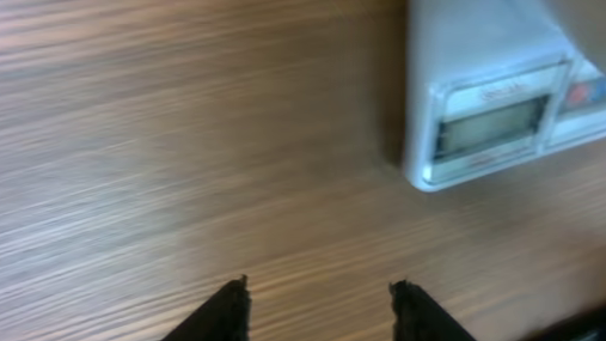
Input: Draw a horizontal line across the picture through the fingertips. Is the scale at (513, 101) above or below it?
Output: above
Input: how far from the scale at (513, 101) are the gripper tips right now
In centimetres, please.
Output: 13.5
